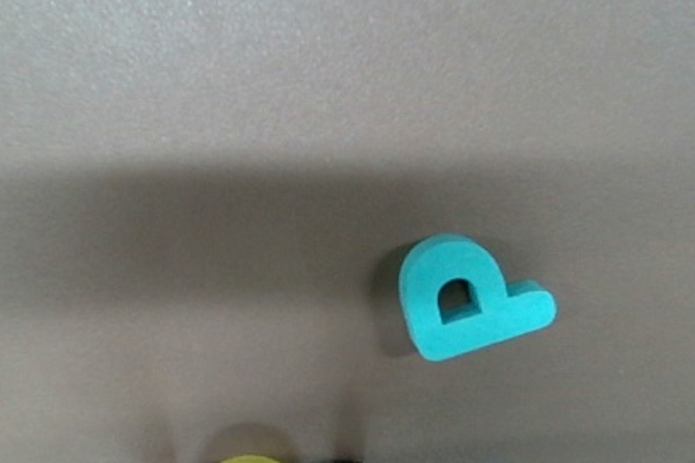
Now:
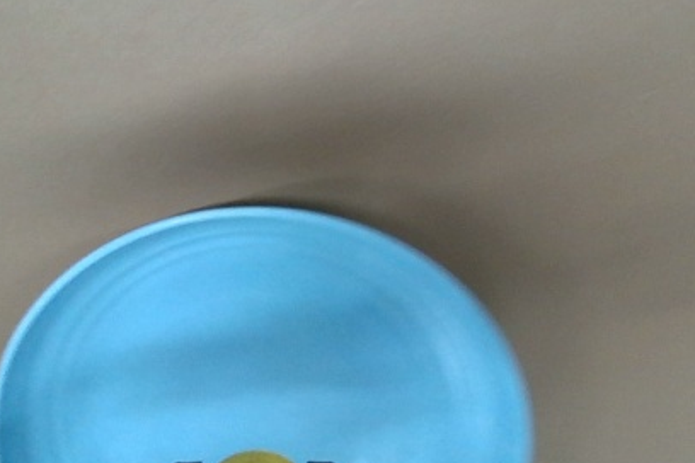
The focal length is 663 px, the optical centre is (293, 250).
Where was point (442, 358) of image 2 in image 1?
out of view
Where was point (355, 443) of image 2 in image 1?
out of view
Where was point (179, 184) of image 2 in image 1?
out of view
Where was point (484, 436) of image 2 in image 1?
out of view
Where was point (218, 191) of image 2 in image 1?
out of view
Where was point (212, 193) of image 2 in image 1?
out of view
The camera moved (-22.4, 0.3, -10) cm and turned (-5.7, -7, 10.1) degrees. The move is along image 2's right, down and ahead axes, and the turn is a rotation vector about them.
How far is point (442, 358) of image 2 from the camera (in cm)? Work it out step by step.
Same point in image 1: out of view, so can't triangulate
Estimated depth ≈ 24.7 cm
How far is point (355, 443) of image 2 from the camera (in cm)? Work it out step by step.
Same point in image 1: out of view, so can't triangulate
Estimated depth ≈ 26.4 cm
